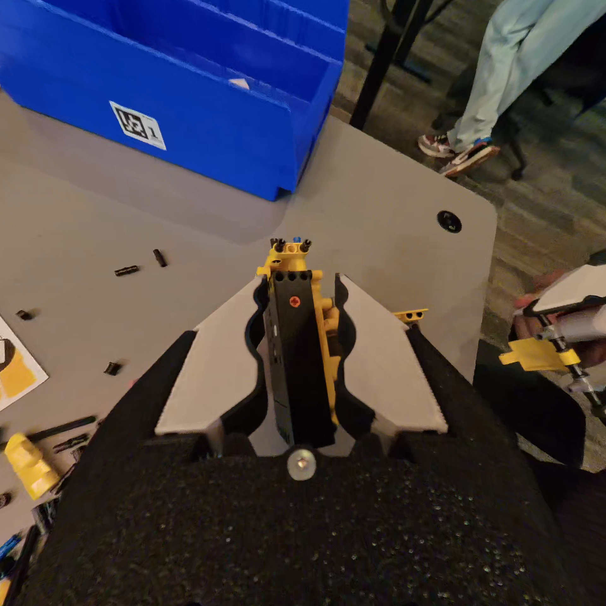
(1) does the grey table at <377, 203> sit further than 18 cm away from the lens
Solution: Yes
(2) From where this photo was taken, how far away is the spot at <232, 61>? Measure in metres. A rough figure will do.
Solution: In this image, the depth of the spot at <232, 61> is roughly 0.33 m.
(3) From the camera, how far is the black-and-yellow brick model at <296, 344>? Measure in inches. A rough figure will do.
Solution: The black-and-yellow brick model at <296, 344> is at a depth of 6 in.
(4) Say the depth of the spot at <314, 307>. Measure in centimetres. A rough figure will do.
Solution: The z-distance from the camera to the spot at <314, 307> is 16 cm.
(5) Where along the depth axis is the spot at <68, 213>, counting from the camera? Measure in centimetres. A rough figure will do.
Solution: The distance from the camera to the spot at <68, 213> is 22 cm.
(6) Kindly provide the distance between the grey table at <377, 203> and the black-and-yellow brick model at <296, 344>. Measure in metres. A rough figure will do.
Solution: The black-and-yellow brick model at <296, 344> lies at a distance from the grey table at <377, 203> of about 0.23 m.
